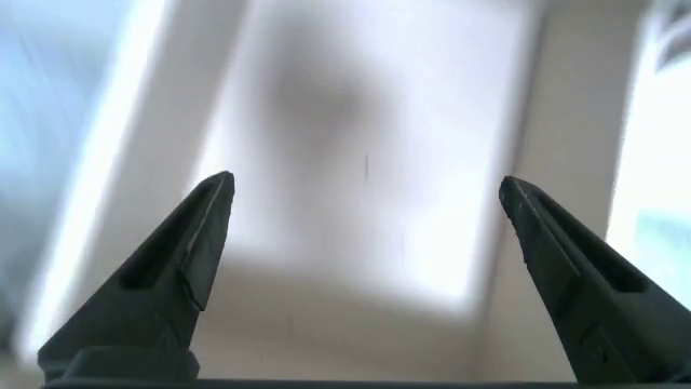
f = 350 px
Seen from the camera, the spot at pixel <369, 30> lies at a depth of 13 inches.
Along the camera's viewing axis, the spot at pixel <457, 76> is 13 inches out.
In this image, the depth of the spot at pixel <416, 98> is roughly 13 inches.
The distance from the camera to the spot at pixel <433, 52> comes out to 13 inches.
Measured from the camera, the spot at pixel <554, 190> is 11 inches away.
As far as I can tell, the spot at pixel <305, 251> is 13 inches from the camera.
